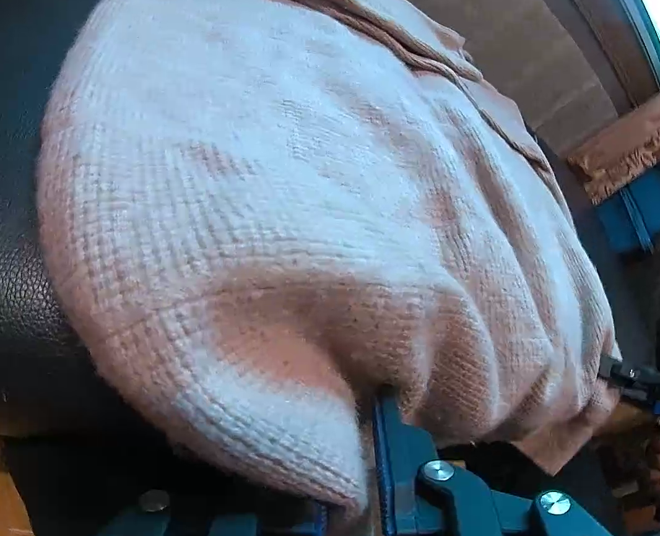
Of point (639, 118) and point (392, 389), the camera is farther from point (639, 118).
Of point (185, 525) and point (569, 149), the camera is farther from point (569, 149).
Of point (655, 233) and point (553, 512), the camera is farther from point (655, 233).
